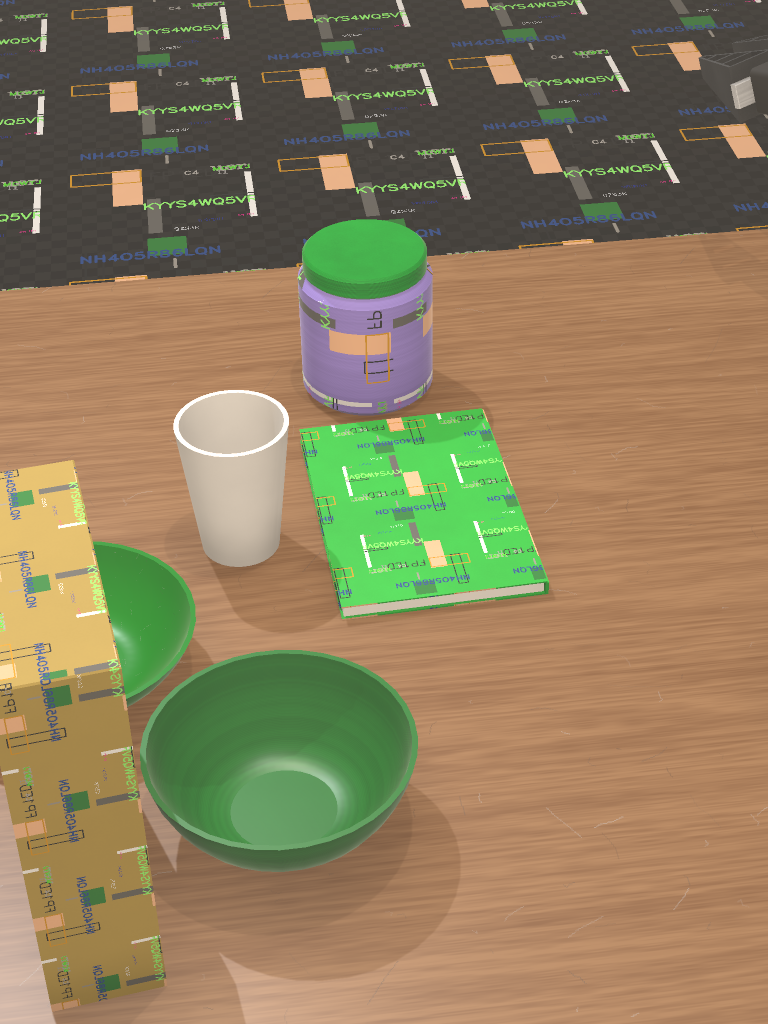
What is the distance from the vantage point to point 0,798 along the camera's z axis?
0.957 meters

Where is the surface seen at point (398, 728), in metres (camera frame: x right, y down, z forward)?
(0.007, 0.112, 0.936)

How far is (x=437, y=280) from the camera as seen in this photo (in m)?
1.362

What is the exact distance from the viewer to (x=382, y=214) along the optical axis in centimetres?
274.5

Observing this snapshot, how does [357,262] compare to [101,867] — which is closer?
[101,867]

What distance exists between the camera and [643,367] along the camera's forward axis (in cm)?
126.6

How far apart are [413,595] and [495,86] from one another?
217.3 centimetres

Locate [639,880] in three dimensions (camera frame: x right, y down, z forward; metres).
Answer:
(0.128, 0.184, 0.906)

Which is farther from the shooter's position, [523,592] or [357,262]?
[357,262]

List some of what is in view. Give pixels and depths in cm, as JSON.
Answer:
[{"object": "bowl", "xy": [279, 758], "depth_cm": 96.9}, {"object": "cup", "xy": [236, 481], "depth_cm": 105.3}]

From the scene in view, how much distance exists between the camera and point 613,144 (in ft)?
9.556

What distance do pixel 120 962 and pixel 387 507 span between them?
14.93 inches

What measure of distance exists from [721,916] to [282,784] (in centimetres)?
23.5

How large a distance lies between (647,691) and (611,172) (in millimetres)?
1943

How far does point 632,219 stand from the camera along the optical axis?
272.1 centimetres

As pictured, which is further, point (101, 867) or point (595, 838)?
point (595, 838)

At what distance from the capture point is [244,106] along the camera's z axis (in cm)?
304.3

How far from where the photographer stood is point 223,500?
106.4 cm
